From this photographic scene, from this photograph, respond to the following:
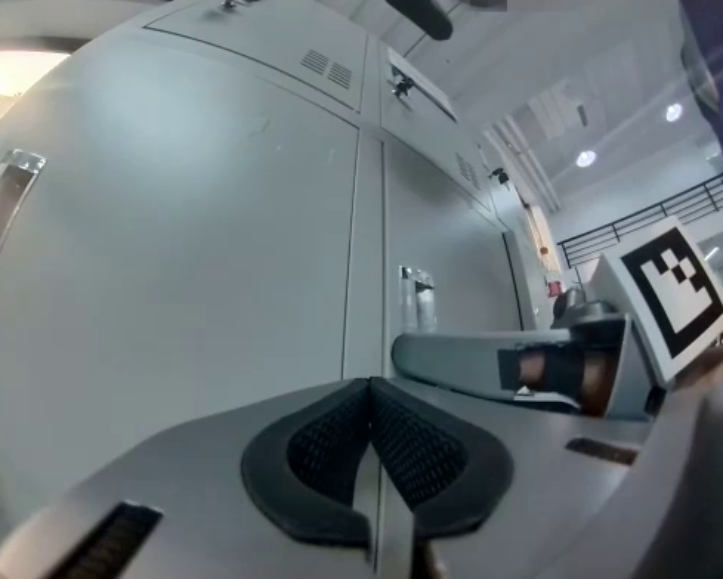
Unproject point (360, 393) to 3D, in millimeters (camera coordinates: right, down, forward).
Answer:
(-1, 49, 100)

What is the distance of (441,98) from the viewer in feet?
1.430

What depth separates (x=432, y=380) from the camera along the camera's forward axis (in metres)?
0.121

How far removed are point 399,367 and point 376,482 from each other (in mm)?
82

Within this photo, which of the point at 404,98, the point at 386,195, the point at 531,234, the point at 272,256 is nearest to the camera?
the point at 272,256

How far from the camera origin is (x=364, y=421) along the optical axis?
0.339ft

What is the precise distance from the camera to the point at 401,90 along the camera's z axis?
0.909 ft

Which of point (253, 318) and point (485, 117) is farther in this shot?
point (485, 117)

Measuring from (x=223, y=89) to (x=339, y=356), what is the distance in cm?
21.9

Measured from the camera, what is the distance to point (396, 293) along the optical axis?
16.9 cm

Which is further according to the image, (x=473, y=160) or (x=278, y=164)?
(x=473, y=160)

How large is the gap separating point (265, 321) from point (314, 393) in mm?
45

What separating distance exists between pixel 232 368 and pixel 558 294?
89.3cm

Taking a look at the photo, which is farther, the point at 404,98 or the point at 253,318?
the point at 404,98

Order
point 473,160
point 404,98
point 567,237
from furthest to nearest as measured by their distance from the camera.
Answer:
point 567,237 > point 473,160 > point 404,98

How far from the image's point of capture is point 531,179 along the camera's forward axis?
423.6 cm

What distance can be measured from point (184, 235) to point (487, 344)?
162 mm

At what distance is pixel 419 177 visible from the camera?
0.238 metres

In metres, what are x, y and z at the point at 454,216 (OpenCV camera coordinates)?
(0.119, -0.093, 0.263)

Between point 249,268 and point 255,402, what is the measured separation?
6.9 cm

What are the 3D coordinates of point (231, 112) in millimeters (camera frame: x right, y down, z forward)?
(-97, -128, 123)

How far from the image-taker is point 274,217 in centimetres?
12.7

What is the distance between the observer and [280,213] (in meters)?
0.130
